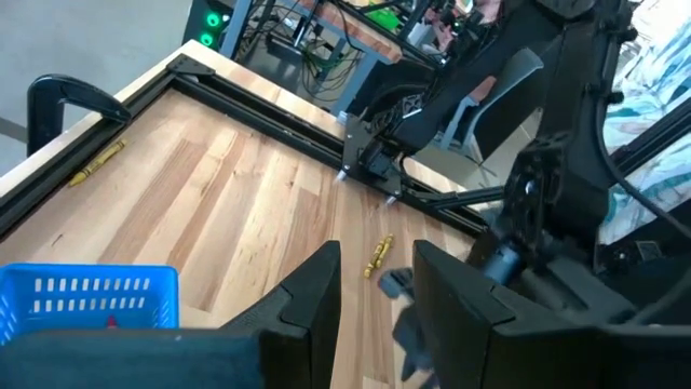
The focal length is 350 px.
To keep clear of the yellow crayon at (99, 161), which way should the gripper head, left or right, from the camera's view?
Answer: right
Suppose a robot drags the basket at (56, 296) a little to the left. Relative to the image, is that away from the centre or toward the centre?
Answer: away from the centre
